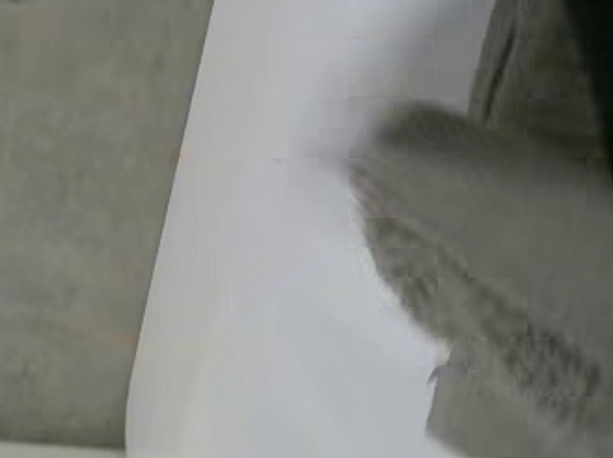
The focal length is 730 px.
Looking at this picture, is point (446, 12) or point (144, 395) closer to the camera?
point (446, 12)

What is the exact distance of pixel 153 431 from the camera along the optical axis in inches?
18.50

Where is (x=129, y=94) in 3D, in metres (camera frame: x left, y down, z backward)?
(0.125, -0.096, -0.503)

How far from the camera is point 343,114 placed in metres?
0.287

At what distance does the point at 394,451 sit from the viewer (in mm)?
226

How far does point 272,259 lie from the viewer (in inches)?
13.07

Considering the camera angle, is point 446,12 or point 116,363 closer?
point 446,12

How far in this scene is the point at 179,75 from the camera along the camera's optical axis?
1.685ft

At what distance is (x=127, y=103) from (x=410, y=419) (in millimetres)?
355

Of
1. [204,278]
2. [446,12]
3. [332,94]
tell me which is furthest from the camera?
[204,278]

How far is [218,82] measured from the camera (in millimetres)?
460

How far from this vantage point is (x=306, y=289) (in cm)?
29.7

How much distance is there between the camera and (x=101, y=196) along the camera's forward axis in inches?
20.19

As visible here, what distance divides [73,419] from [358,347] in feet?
1.200

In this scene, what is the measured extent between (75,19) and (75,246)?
160 millimetres

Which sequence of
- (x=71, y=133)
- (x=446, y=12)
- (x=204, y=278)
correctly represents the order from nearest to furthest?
(x=446, y=12) < (x=204, y=278) < (x=71, y=133)

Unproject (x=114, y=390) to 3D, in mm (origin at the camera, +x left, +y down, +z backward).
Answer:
(147, 123, -551)

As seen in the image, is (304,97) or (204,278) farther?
(204,278)

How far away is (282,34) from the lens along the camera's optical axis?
36.5cm

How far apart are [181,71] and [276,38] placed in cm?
16.2

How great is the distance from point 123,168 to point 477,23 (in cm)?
35.0

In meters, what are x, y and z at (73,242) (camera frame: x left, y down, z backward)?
(0.168, 0.010, -0.513)

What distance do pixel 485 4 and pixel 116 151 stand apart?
35.1cm
